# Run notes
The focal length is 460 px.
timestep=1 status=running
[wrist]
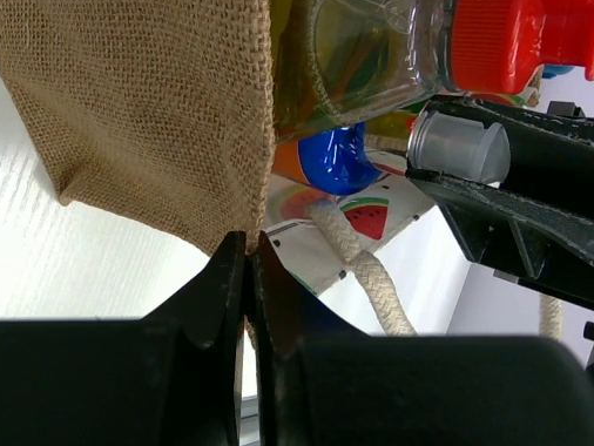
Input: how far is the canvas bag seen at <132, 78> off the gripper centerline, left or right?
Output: Left: 1.3 inches
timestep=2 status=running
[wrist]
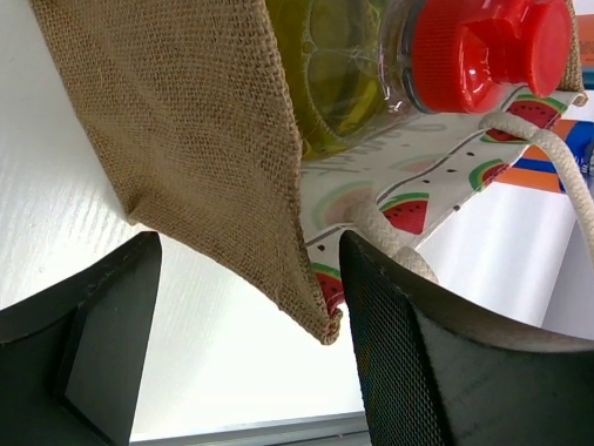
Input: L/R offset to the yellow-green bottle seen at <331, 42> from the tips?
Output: Right: 0.9 inches
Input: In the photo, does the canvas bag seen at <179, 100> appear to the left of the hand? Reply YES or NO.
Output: YES
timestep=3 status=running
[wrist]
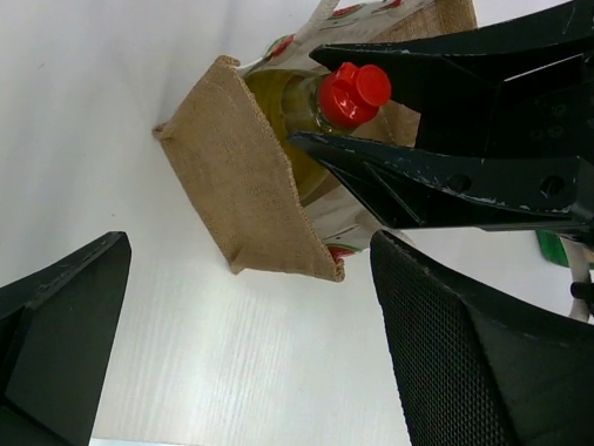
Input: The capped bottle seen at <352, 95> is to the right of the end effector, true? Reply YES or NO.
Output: YES
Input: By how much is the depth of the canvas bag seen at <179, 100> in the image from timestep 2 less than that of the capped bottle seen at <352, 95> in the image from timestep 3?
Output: 2.0 inches
